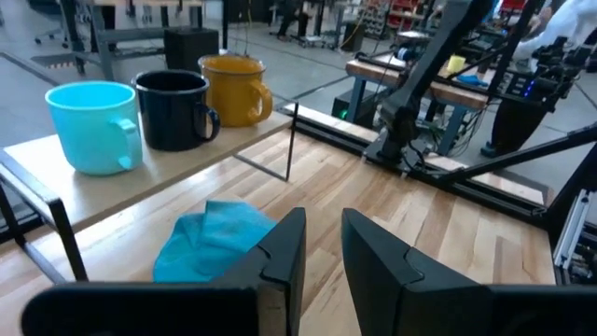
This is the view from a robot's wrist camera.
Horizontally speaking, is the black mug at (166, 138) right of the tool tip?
No
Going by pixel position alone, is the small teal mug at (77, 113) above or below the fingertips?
Above
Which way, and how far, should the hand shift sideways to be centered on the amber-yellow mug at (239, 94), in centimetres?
10.9 to the left
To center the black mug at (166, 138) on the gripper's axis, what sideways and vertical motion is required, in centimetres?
19.4 to the left and 4.4 down
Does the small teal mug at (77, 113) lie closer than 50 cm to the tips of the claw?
Yes
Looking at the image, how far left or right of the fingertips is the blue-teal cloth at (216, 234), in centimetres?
13.4 to the left
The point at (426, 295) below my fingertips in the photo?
Yes
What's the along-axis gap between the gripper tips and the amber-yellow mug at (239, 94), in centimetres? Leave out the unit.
39.6
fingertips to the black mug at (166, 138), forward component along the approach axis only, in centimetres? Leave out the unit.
30.4
